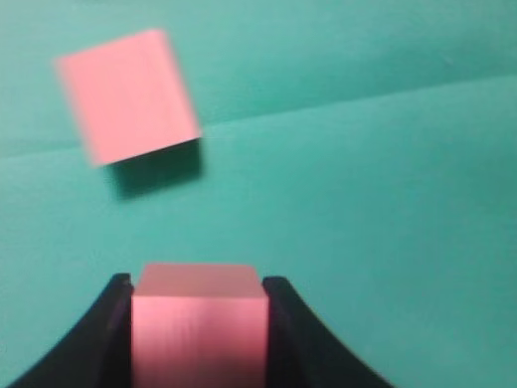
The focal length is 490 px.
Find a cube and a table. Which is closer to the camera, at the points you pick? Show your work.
Cube: at (197, 338), depth ≈ 10.3 cm
Table: at (359, 205), depth ≈ 15.9 cm
Depths: 10.3 < 15.9
Closer to the camera: cube
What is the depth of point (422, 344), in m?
0.17
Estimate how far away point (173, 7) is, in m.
0.15
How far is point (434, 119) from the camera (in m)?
0.16
